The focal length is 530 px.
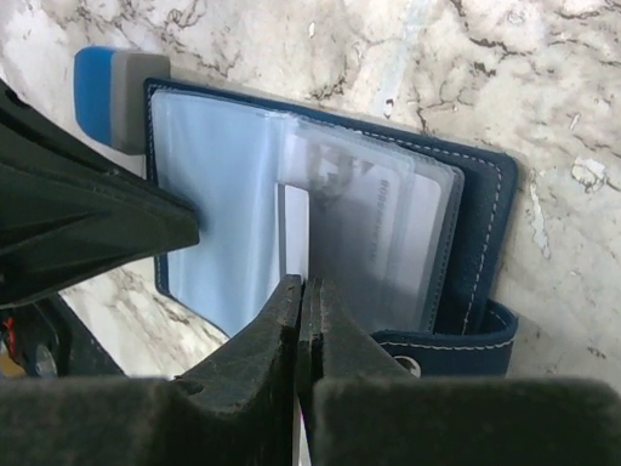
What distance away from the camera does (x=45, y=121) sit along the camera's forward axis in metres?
0.20

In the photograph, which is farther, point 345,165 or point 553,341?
point 345,165

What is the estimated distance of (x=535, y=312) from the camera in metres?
0.14

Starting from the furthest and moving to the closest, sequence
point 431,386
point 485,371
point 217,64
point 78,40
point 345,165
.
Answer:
1. point 78,40
2. point 217,64
3. point 345,165
4. point 485,371
5. point 431,386

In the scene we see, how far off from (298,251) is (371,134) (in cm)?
4.4

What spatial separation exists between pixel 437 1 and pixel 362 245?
0.07 m

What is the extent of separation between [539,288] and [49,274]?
0.17m

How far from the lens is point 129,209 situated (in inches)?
7.81

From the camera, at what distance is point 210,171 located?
0.675 feet

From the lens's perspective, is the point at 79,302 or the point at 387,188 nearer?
the point at 387,188

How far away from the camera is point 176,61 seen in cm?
22.6

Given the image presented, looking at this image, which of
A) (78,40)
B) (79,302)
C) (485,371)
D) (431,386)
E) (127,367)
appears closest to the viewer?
(431,386)

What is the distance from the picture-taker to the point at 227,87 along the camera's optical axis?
20.8 cm

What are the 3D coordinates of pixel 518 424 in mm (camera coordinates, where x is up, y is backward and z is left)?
(-12, -32, -13)

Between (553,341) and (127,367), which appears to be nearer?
(553,341)

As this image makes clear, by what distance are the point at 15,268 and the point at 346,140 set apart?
135 millimetres

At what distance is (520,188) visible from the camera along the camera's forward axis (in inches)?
5.43

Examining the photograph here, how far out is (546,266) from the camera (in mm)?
137

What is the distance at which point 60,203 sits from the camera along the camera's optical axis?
0.19 meters

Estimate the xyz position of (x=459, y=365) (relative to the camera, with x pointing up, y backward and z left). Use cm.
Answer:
(-3.4, -13.4, -3.8)

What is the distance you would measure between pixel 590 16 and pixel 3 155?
0.17m

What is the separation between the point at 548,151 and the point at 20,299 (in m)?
0.19

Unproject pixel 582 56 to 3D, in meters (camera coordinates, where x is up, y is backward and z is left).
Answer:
(0.042, -0.122, -0.066)
